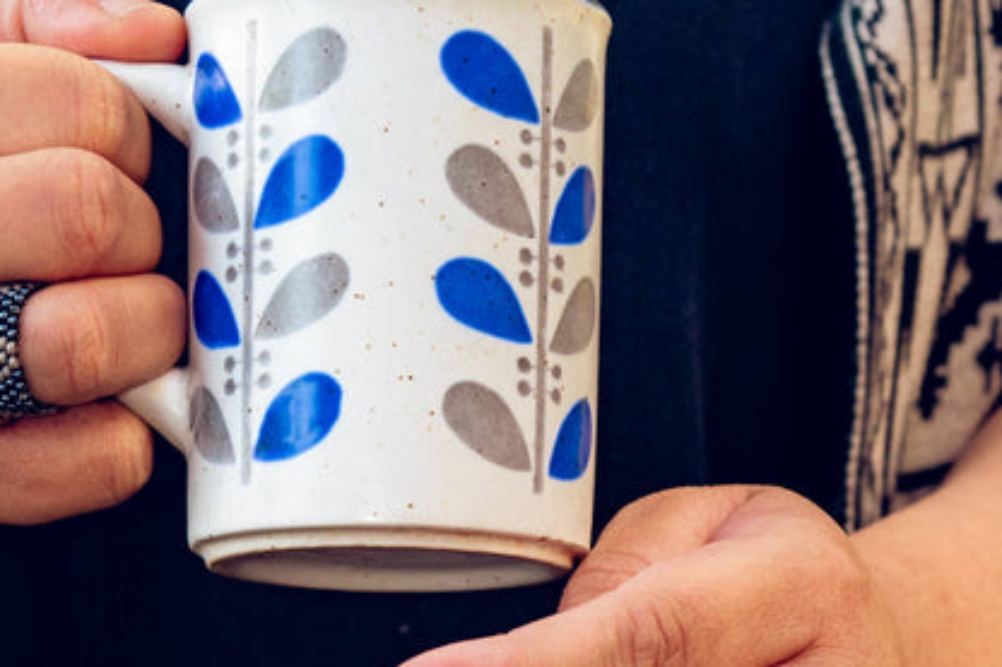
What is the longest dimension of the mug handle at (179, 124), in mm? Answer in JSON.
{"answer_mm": 74}
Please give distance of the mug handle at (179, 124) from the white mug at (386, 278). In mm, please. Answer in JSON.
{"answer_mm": 58}
